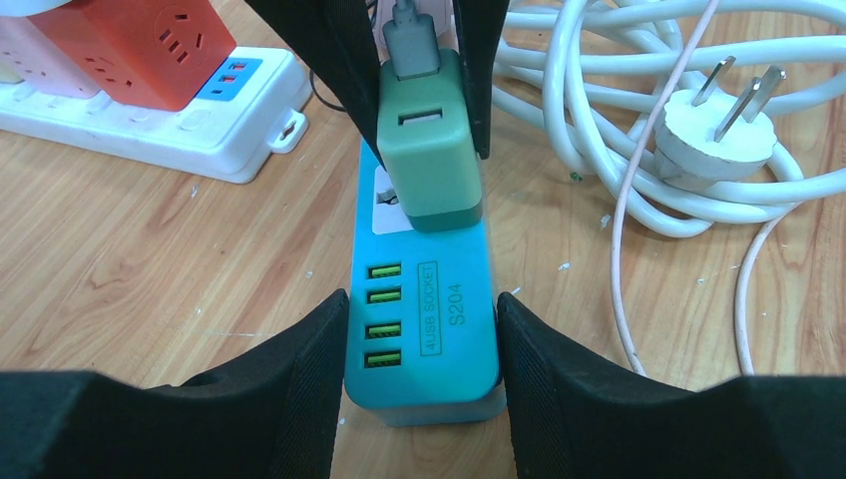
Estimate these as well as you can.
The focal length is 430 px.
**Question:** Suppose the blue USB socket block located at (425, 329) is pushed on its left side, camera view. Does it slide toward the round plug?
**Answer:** yes

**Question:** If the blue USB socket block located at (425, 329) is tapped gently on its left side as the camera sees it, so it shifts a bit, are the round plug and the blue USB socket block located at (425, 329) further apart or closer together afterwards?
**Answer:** closer together

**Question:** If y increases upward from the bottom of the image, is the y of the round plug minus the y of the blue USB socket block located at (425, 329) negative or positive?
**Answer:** positive

